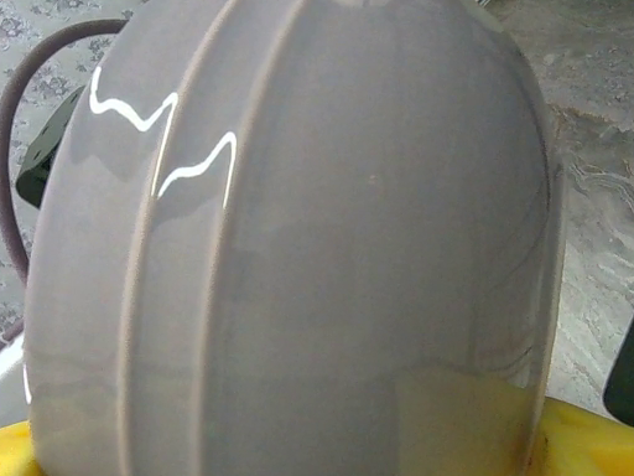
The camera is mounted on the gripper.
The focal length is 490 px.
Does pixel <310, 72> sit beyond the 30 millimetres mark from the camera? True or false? true
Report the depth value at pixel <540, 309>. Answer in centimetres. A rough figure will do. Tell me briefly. Looking through the camera, pixel <540, 309> is about 8 centimetres away.
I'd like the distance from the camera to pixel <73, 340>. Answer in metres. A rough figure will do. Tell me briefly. From where the picture was taken, pixel <73, 340> is about 0.07 metres away.
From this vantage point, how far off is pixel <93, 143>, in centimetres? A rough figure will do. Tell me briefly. The distance from the camera to pixel <93, 143> is 7 centimetres.
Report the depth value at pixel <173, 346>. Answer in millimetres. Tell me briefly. Pixel <173, 346> lies at roughly 64 millimetres from the camera.
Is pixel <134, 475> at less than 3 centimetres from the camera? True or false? false
